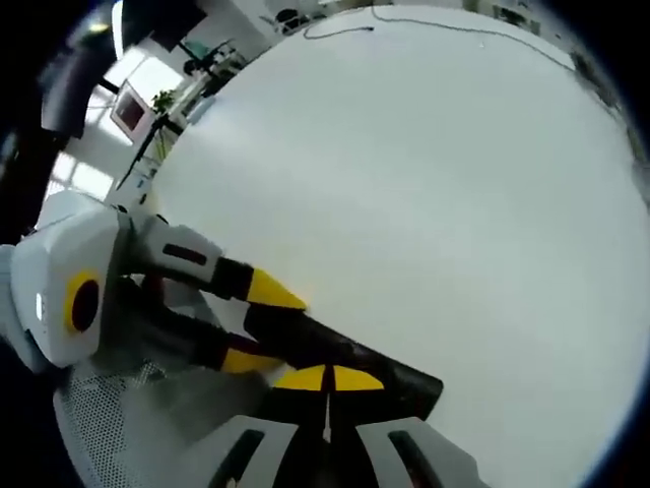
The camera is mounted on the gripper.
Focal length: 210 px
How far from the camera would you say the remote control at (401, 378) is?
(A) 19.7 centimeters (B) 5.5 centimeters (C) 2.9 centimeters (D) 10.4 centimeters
D
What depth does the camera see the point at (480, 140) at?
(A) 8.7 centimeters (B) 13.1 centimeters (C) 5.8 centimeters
B
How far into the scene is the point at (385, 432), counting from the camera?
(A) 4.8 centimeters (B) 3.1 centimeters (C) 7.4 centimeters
A
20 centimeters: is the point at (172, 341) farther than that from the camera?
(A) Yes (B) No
B
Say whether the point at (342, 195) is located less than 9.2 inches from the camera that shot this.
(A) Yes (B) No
A
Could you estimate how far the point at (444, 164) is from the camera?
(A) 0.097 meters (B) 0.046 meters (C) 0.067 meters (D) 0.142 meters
D
